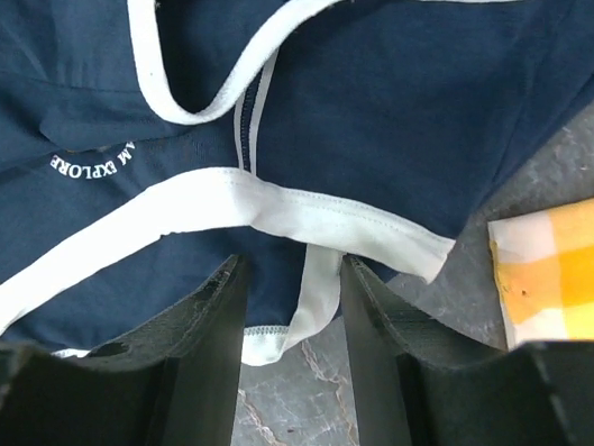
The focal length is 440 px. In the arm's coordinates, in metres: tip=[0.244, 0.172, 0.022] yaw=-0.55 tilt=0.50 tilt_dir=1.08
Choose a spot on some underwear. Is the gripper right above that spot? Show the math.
Underwear: pixel (392, 103)
Spot straight below the gripper: (295, 256)
Offset right in the image ≈ 0.029 m
Offset up in the image ≈ 0.054 m
Image right, in the arm's axes = (cos(yaw), sin(yaw)) = (cos(-0.55), sin(-0.55)) = (0.853, -0.523)
Image up, in the arm's axes = (-sin(yaw), cos(yaw)) = (0.523, 0.853)
Move = offset right × image right + offset up × image up = 0.029 × (0.853, -0.523) + 0.054 × (0.523, 0.853) = (0.053, 0.031) m
Goal = tip + move = (0.244, 0.172) + (0.053, 0.031) = (0.297, 0.203) m
Distance to move = √(0.053² + 0.031²) = 0.061 m
Lined up (within 0.02 m)? 0.061 ≥ 0.02, so no
